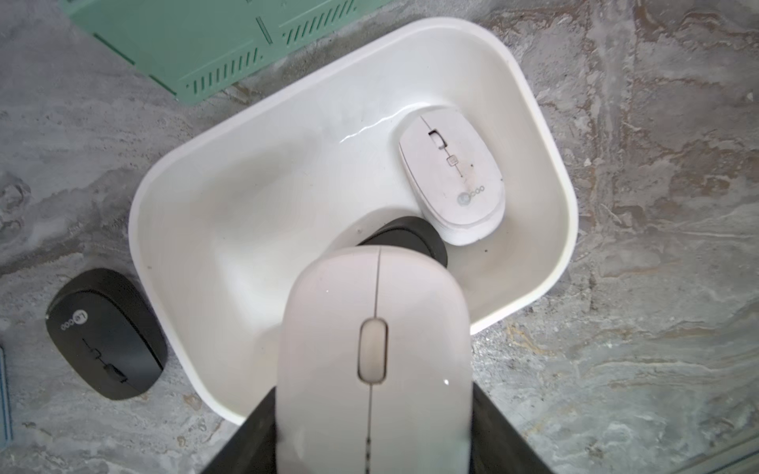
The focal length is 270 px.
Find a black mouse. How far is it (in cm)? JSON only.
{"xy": [104, 331], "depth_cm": 19.2}
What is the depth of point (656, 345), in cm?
22.3
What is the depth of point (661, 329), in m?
0.223
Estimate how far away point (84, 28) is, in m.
0.130
